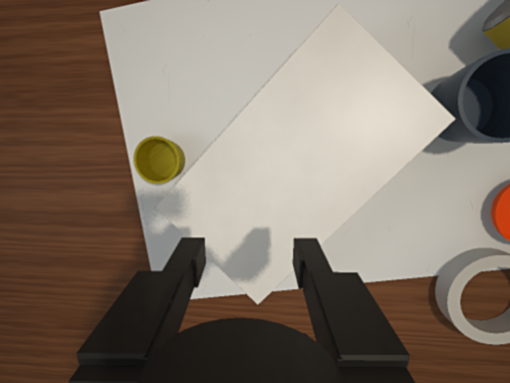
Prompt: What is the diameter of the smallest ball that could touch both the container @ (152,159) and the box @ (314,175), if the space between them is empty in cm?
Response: Around 2cm

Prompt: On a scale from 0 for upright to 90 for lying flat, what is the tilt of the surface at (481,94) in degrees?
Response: Around 90 deg

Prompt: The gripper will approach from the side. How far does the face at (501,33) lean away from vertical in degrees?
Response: Around 2 deg

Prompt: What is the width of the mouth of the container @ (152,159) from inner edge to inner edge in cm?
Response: Around 5cm

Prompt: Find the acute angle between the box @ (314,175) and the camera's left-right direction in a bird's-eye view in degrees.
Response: Around 46 deg

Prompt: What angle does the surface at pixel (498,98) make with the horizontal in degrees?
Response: Around 83 deg

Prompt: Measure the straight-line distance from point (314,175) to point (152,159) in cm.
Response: Around 20cm

